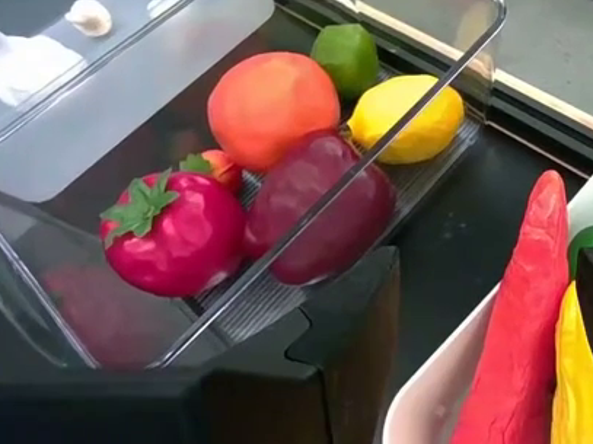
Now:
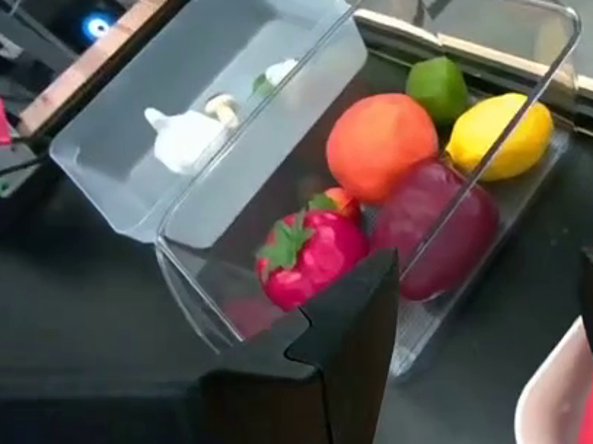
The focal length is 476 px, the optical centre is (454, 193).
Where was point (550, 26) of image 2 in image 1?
[474, 13]
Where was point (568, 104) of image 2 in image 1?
[482, 95]
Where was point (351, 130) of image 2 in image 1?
[240, 87]
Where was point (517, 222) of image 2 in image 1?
[414, 210]
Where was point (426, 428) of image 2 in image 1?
hidden
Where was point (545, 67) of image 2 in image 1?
[461, 53]
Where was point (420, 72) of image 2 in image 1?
[329, 36]
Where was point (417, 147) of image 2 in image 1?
[315, 116]
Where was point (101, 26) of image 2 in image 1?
out of view
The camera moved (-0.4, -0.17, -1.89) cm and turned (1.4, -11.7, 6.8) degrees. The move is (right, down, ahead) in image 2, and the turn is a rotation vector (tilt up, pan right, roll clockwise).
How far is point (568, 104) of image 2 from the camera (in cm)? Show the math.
In image 1: (482, 95)
Lens distortion: small
Corrected for the turn = (482, 95) rotated by (-1.4, 11.7, -6.8) degrees = (570, 96)
Disparity in y = 96 - 104 = -8 px, too small to triangulate
Estimated depth ≈ 29.2 cm
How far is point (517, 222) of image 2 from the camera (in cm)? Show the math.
In image 1: (414, 210)
Lens distortion: small
Corrected for the turn = (414, 210) rotated by (-1.4, 11.7, -6.8) degrees = (514, 221)
Disparity in x = 514 - 517 = -3 px, too small to triangulate
Estimated depth ≈ 31.4 cm
